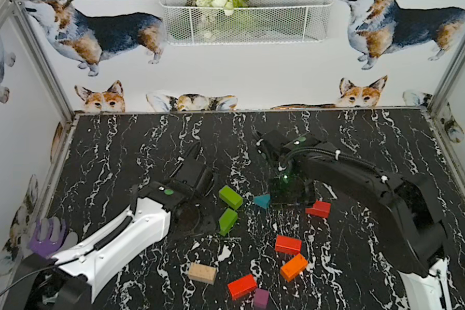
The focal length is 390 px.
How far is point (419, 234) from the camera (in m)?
0.56
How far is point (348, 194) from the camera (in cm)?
62.8
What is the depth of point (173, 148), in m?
1.15
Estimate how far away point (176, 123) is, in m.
1.23
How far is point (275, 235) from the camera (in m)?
0.97
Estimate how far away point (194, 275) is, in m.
0.88
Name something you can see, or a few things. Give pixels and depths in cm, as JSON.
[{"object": "orange block", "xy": [295, 267], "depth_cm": 88.8}, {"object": "natural wood block", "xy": [204, 273], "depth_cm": 87.7}, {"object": "red block", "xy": [285, 245], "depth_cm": 92.3}, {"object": "purple cube block", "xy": [262, 296], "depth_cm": 86.2}, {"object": "red block", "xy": [239, 288], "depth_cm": 85.6}]
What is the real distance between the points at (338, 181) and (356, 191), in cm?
4.0
